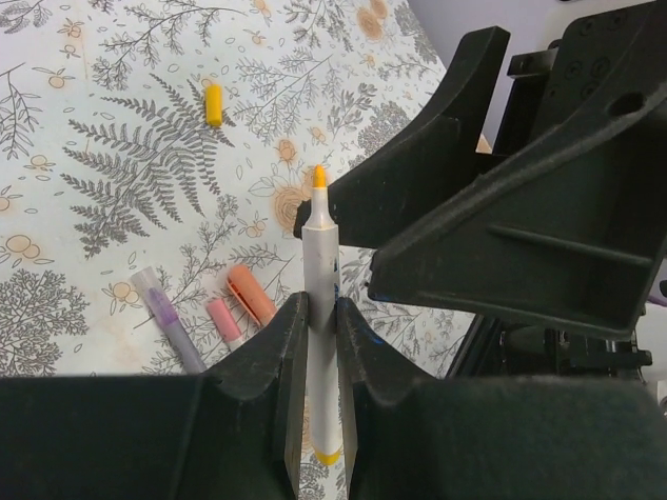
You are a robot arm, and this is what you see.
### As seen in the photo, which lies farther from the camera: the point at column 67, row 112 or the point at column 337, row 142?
It's the point at column 337, row 142.

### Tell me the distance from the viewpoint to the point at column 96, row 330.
Maybe 241 mm.

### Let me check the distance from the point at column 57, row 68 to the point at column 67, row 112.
Close to 29 mm.

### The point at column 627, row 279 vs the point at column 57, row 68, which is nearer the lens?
The point at column 627, row 279, it seems.

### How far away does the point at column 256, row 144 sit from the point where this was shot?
346 mm, roughly.

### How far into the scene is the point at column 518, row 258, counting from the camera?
The point at column 518, row 258 sits about 118 mm away.

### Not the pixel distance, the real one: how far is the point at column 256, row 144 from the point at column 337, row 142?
It comes to 95 mm.

